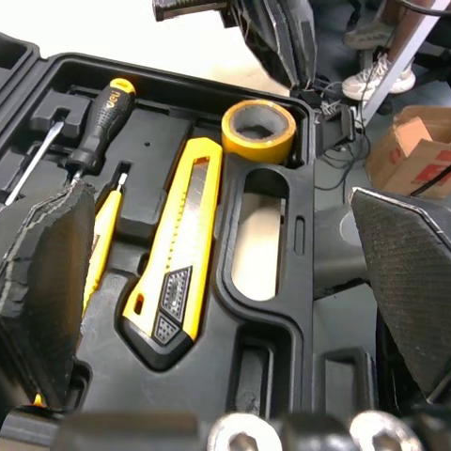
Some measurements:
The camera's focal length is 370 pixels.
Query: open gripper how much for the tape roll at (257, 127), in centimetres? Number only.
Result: 5
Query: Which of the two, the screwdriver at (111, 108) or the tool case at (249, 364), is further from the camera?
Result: screwdriver
